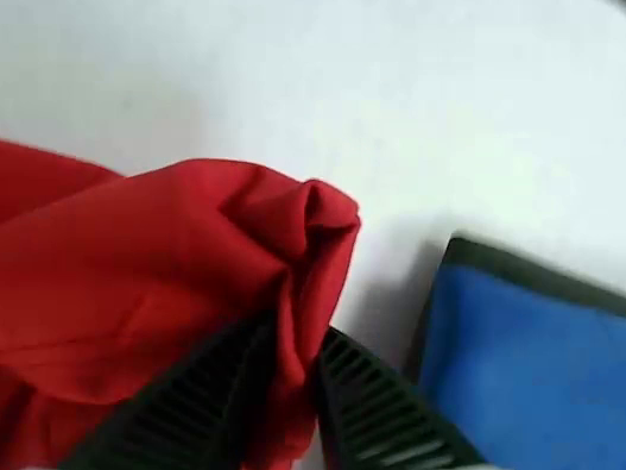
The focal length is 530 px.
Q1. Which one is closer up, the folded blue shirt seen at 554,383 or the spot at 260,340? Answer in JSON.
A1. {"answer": "spot at 260,340"}

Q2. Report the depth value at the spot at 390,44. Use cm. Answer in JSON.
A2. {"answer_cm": 21.4}

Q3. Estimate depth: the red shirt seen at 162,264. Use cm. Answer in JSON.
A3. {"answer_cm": 14.9}

